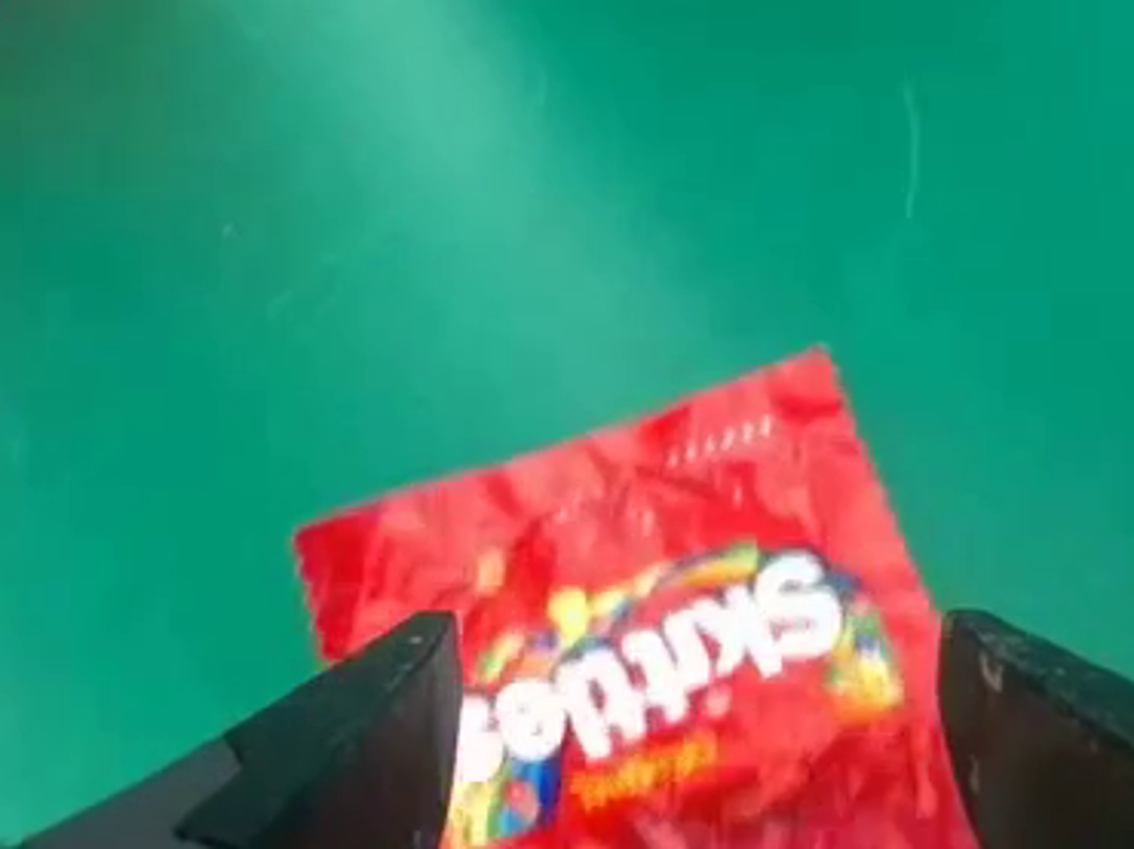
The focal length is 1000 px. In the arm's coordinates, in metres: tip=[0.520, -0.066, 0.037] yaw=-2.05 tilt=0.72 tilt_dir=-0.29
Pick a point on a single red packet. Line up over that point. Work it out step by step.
Single red packet: pixel (626, 685)
Spot straight below the gripper: (718, 698)
Error right in the image ≈ -0.012 m
Error up in the image ≈ 0.002 m
Image right, in the arm's axes = (cos(yaw), sin(yaw)) = (cos(-2.05), sin(-2.05)) = (-0.461, -0.887)
Image up, in the arm's axes = (-sin(yaw), cos(yaw)) = (0.887, -0.461)
Move = error right · image right + error up · image up = -0.012 · (-0.461, -0.887) + 0.002 · (0.887, -0.461) = (0.007, 0.010) m
Goal = tip + move = (0.520, -0.066) + (0.007, 0.010) = (0.527, -0.056) m
Distance to move = √(0.007² + 0.010²) = 0.012 m
Lined up before moving (within 0.02 m)? 0.012 < 0.02, so yes
